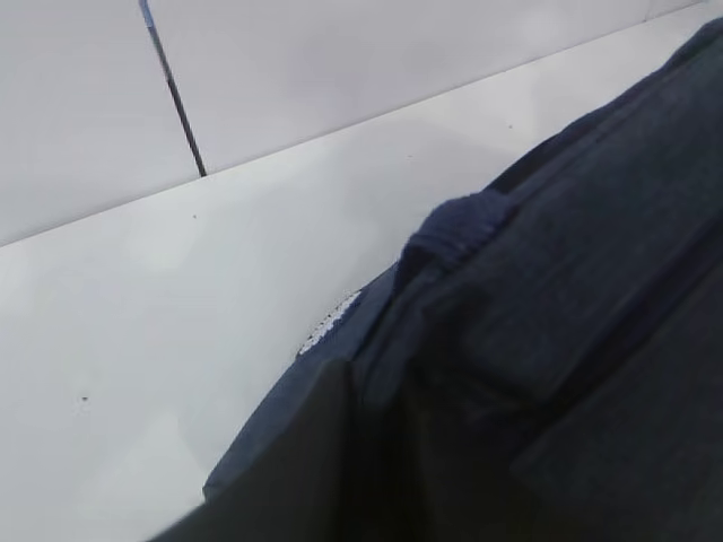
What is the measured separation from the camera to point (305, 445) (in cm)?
8.3

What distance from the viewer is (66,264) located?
35.8 centimetres

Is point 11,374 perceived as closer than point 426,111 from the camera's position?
Yes

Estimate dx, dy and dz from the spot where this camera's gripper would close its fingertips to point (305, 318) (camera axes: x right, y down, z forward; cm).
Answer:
(-3.6, 0.8, 21.3)

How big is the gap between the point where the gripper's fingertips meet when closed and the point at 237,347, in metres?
0.22

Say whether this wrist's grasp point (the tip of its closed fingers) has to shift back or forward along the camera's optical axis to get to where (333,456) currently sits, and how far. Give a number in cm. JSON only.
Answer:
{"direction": "back", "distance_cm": 4.1}

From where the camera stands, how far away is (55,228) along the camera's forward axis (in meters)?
0.37

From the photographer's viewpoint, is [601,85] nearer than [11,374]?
No

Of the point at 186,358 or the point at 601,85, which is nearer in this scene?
the point at 186,358

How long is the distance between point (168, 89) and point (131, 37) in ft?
0.13

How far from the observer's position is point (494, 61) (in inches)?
17.82

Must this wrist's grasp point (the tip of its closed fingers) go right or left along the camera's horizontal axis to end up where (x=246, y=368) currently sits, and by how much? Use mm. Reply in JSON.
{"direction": "left", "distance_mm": 68}

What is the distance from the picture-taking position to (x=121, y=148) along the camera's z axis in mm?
363

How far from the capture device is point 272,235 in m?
0.37

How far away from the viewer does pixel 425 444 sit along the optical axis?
8.3 cm

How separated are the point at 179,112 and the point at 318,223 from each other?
0.12 metres

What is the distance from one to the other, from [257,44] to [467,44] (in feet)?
0.55

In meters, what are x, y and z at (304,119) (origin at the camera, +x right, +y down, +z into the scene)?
(-0.042, -0.098, 0.407)

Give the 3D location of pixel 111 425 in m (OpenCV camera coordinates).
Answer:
(-0.134, 0.092, 0.300)

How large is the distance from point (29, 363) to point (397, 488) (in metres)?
0.30

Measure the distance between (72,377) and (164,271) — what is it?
79mm

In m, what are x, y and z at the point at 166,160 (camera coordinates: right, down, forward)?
(-0.134, -0.063, 0.384)

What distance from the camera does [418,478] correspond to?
0.07 m

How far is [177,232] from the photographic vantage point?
0.37 meters
